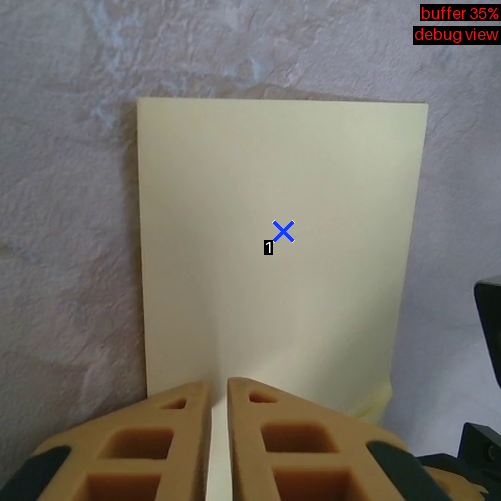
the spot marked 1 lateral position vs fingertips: 0.016 m to the right
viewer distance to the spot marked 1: 0.096 m
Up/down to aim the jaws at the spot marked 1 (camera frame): Up
